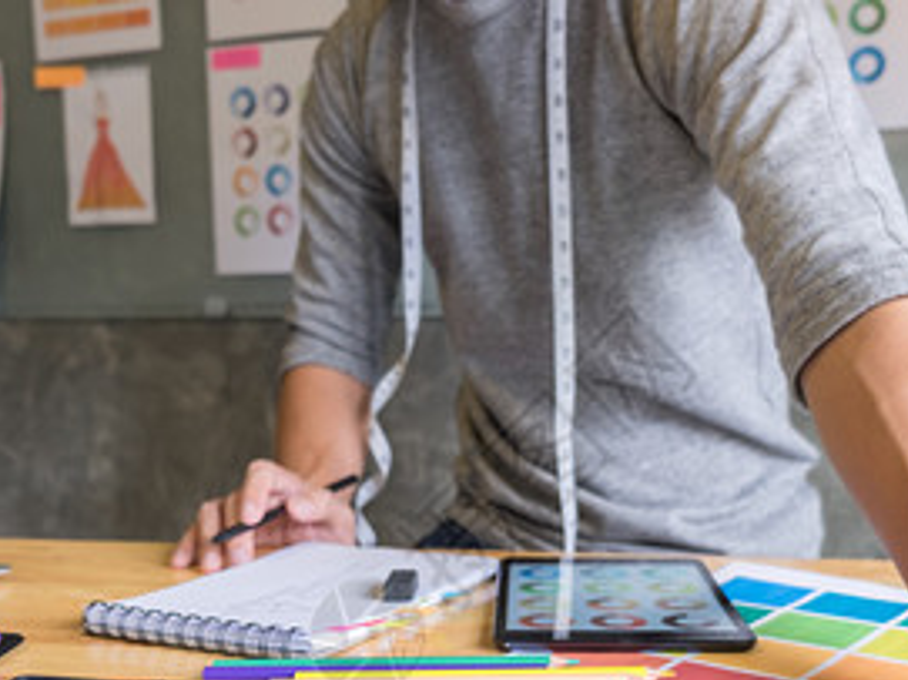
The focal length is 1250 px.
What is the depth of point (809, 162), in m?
0.698
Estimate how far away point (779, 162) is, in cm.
70.6
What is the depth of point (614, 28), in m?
0.902
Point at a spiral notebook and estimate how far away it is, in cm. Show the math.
Location: (289, 601)
Opposite edges: (85, 628), (494, 571)
Size in pixels = √((494 - 85)² + (628 - 571)²) = 413 px
Physical size ≈ 21.7 cm
Depth = focal length · physical size / size in pixels = 1250 · 21.7 / 413 = 65.7 cm
